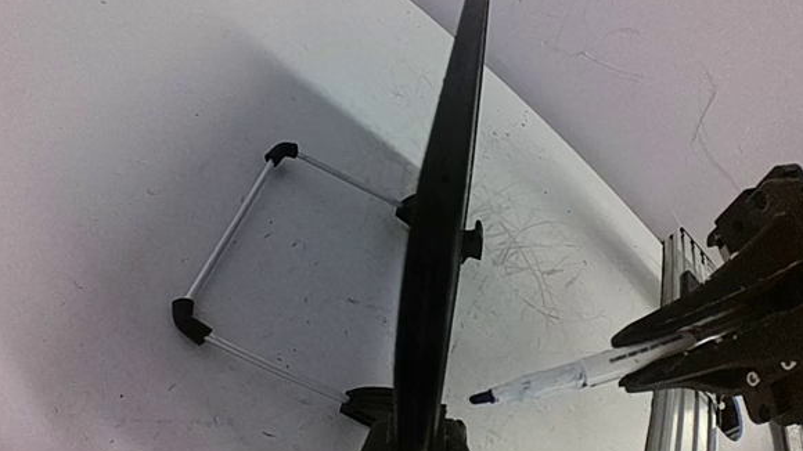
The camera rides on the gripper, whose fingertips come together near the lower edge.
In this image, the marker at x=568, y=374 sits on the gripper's right.
